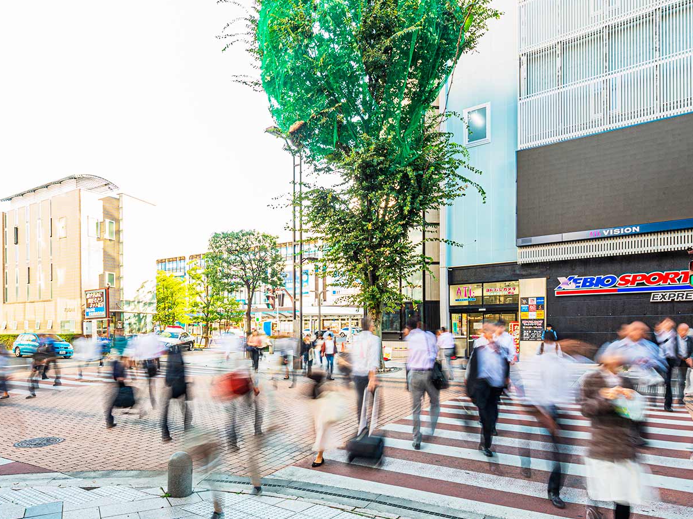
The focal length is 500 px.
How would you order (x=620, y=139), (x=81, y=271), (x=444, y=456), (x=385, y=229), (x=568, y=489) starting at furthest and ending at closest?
(x=81, y=271)
(x=620, y=139)
(x=385, y=229)
(x=444, y=456)
(x=568, y=489)

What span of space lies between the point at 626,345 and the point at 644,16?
23.9 m

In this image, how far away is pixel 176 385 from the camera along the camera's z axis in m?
8.75

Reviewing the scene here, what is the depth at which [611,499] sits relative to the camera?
15.0 feet

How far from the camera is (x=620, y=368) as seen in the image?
5814 millimetres

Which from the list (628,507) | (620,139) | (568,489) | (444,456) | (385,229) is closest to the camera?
(628,507)

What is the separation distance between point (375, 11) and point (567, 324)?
62.1 ft

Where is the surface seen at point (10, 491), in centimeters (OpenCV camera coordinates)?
(-438, 303, 620)

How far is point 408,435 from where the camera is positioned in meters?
9.38

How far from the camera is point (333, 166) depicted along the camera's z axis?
19.7 m

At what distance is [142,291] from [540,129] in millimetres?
37046

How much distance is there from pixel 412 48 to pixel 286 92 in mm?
4789

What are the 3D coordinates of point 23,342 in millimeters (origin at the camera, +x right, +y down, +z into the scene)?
(-20925, 5377, 30839)

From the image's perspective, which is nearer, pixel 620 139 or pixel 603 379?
pixel 603 379

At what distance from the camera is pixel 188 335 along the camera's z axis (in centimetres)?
4612

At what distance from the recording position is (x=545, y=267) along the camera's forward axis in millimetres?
28136

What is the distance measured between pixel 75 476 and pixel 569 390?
6.93 m

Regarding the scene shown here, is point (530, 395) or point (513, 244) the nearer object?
point (530, 395)

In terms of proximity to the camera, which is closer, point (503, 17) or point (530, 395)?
point (530, 395)

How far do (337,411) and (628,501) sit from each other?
143 inches

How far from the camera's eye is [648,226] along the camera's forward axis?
25155mm

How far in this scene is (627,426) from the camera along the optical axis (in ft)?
14.9

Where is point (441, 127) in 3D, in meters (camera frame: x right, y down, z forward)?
(6.09, -8.58, 33.01)
